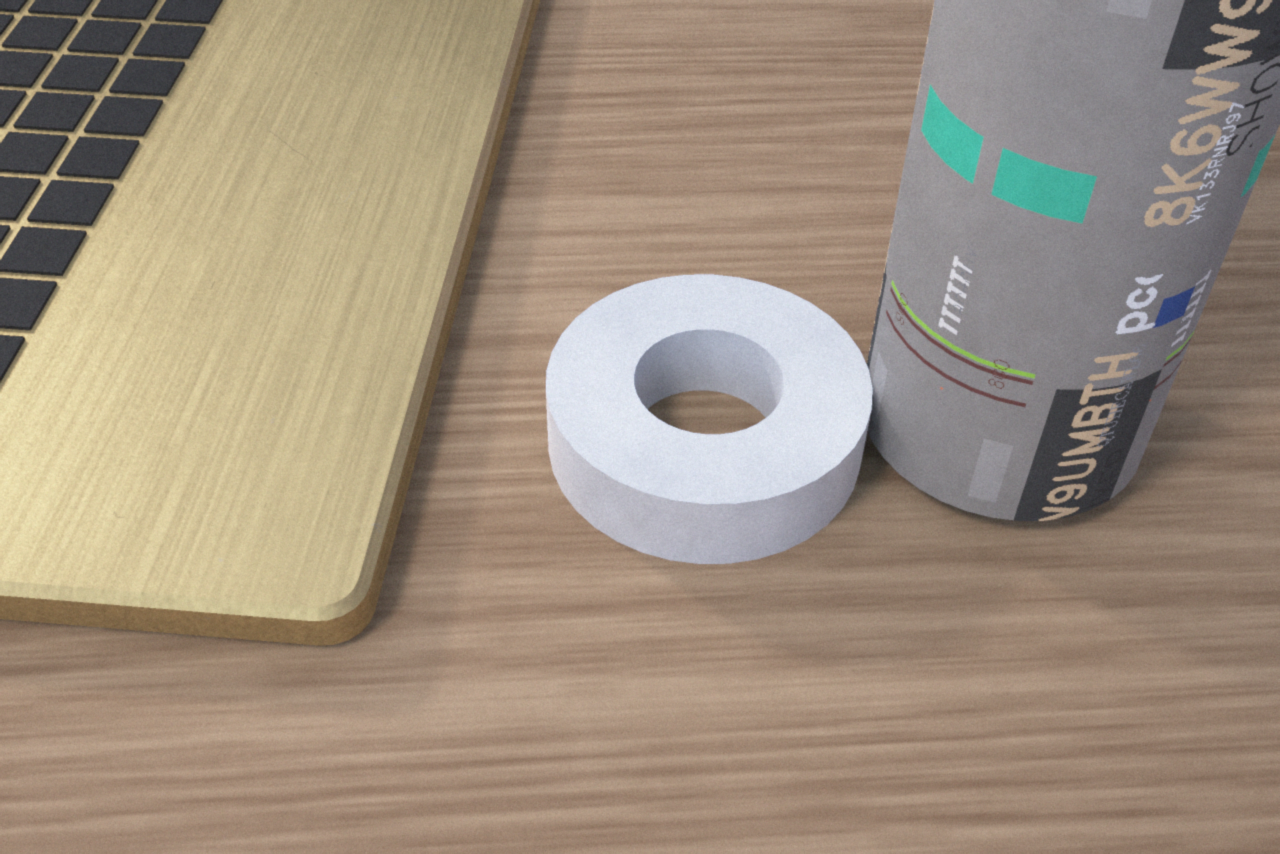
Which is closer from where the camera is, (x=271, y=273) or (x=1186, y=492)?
(x=1186, y=492)

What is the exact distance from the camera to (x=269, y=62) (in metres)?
0.390

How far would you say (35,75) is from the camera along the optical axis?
38.1cm

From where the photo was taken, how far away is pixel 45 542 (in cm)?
27.0

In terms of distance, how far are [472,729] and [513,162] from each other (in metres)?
0.178

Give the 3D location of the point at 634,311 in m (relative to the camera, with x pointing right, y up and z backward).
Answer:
(-0.001, 0.026, -0.309)

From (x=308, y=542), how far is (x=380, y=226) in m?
0.099

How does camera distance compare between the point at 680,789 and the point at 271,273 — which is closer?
the point at 680,789

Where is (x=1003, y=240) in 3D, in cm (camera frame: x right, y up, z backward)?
(6.3, 3.2, -24.0)

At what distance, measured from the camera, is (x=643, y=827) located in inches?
9.58

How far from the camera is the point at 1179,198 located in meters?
0.227

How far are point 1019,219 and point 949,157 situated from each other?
0.055 ft

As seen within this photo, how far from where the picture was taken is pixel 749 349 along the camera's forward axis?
0.305 m

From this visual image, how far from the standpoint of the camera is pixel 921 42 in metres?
0.425

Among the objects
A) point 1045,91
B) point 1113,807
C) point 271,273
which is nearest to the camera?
point 1045,91

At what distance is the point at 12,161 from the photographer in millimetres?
354

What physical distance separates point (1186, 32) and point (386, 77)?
239mm

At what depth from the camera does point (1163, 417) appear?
31.5cm

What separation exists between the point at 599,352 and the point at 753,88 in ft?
0.465

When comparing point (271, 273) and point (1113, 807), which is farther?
point (271, 273)

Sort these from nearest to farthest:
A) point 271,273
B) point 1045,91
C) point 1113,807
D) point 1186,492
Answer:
point 1045,91 < point 1113,807 < point 1186,492 < point 271,273

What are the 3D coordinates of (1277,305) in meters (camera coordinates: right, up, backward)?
(0.158, 0.030, -0.343)

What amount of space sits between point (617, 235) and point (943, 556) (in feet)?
0.410
